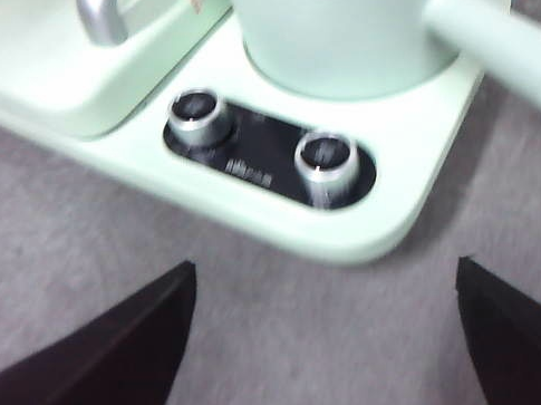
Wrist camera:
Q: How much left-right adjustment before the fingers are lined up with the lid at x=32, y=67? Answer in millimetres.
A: Left by 178 millimetres
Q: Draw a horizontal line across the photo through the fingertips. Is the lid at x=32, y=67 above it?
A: Yes
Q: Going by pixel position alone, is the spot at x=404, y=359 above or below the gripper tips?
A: Below
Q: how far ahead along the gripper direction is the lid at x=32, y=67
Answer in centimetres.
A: 20.5 centimetres
